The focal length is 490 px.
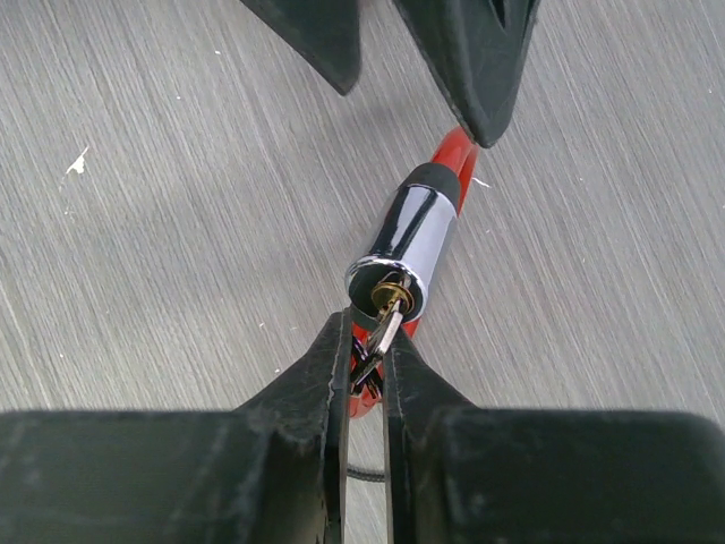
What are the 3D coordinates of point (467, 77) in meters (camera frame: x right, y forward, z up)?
(0.030, 0.137, 0.055)

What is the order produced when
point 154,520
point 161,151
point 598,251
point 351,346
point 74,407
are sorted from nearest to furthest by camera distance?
point 154,520 < point 351,346 < point 74,407 < point 161,151 < point 598,251

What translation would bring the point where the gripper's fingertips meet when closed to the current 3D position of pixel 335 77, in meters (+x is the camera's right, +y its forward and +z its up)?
(-0.014, 0.076, 0.107)

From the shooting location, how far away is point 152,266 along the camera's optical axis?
13.60 inches

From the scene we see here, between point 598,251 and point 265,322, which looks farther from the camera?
point 598,251

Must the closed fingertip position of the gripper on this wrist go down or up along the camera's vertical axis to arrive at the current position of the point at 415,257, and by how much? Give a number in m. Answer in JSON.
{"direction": "up", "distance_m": 0.021}

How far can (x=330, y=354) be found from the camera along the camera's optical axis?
4.37 inches

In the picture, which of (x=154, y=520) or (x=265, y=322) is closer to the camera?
(x=154, y=520)

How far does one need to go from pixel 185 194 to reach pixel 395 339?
27.6cm

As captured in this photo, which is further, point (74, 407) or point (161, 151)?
point (161, 151)

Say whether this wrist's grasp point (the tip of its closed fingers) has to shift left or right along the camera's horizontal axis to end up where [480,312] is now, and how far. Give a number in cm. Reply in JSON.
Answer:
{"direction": "right", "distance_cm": 9.2}

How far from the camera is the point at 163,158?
353 mm

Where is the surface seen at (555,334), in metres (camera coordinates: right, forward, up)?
(0.158, 0.394, -0.051)

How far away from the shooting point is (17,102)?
13.38 inches

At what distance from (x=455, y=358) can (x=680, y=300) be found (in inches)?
8.48

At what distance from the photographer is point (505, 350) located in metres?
0.385

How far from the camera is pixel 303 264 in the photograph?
1.194ft

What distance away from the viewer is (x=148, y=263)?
0.345 m

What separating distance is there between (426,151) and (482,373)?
0.181m

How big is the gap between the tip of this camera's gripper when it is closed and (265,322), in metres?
0.219

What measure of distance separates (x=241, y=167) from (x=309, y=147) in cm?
5.3

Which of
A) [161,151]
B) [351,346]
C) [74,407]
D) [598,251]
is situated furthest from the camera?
[598,251]

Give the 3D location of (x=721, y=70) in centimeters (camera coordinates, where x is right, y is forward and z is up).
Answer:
(34.2, 45.1, 19.2)

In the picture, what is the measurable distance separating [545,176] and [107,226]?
340 millimetres

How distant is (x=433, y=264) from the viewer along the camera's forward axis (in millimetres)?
142

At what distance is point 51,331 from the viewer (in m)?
0.330

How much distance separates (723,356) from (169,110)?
50.3 centimetres
